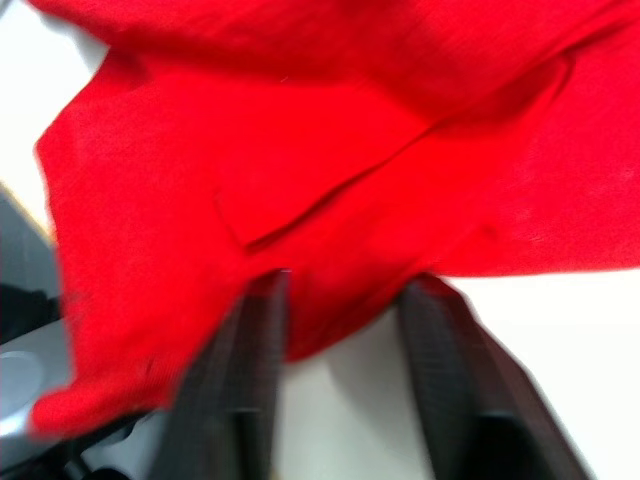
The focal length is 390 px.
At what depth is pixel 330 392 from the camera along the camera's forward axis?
101 mm

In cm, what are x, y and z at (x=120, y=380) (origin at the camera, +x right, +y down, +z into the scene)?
(-4.8, 3.4, 9.3)

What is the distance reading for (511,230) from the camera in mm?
89

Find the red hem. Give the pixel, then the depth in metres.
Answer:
(330, 319), 0.092 metres

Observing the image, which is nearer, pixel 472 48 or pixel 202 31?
pixel 472 48

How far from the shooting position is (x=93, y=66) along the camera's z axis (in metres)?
0.135

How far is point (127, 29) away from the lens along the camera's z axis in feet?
0.366

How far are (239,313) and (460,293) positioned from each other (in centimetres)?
4.3

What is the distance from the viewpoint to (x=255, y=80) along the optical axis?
10.4 cm

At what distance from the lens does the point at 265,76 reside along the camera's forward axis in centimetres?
10.3

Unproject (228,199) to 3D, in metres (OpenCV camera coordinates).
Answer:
(-0.024, -0.010, 0.103)

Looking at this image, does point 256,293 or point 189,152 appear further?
point 189,152

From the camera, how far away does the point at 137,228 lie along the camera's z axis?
0.108 meters

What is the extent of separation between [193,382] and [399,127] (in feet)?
0.234

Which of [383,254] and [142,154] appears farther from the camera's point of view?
[142,154]

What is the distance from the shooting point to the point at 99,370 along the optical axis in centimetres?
9.4

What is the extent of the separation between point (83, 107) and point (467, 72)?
109mm

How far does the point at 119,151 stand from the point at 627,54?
0.131m
